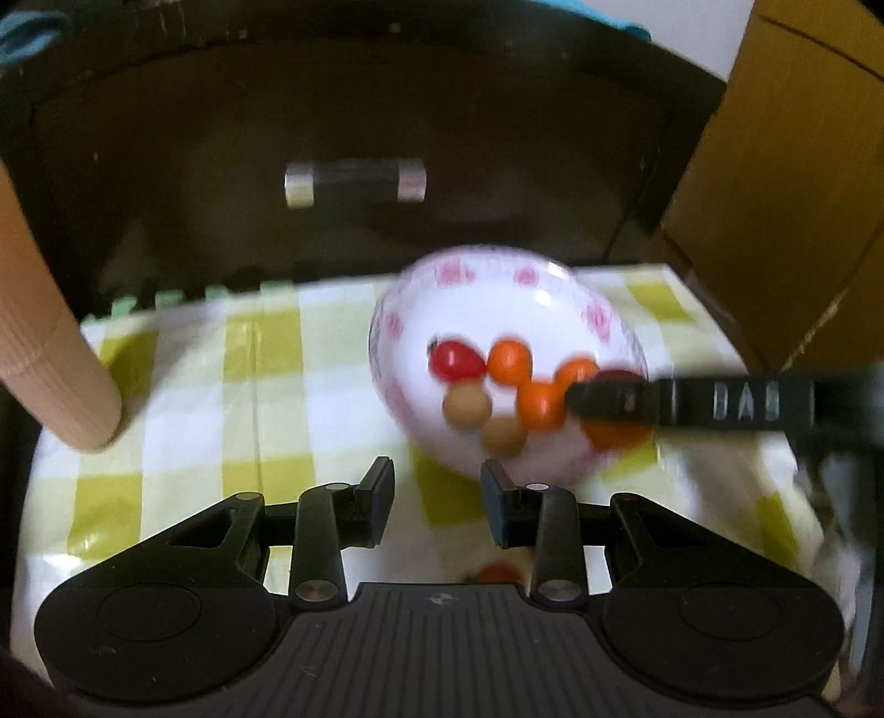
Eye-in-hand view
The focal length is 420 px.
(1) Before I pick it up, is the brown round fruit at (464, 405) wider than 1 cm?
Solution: Yep
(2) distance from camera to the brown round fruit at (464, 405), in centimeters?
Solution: The camera is 22.9 cm from the brown round fruit at (464, 405).
